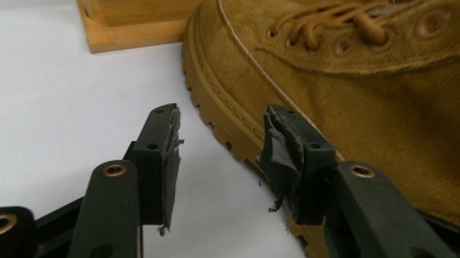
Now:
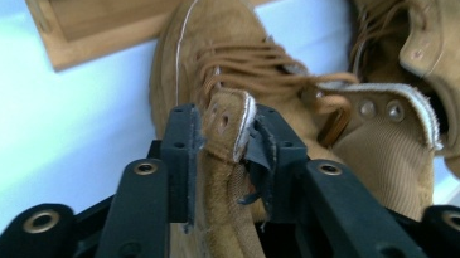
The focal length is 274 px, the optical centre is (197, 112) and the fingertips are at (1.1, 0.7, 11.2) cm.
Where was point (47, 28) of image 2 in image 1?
[91, 13]
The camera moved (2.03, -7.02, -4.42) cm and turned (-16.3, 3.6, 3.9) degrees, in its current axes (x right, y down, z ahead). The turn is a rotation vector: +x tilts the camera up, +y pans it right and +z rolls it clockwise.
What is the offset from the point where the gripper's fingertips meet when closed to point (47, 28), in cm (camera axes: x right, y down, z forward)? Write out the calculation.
In image 1: (91, 13)
Lens distortion: small
Corrected for the turn = (91, 13) rotated by (16.3, -3.6, -3.9) degrees = (40, -83)
Parallax in y = -83 − 28 = -111 px
Pixels from centre = -83 − 112 = -195 px
Depth = (focal length × move down − pixels from centre × move ahead) ÷ parallax = (274 × (-7.02) − (-195) × (-4.42)) ÷ (-111) = (-1923.48 − 861.9) ÷ (-111) = -2785.38 ÷ (-111) = 25.1 cm
Right of the camera ≈ -14.0 cm
Down from the camera ≈ -7.8 cm
From the fingertips = (right, down, depth) − fingertips = (-14.0, -7.8, 25.1) − (1.1, 0.7, 11.2) = (-15.1, -8.5, 13.9) cm
Is that point where the fingertips would close? no
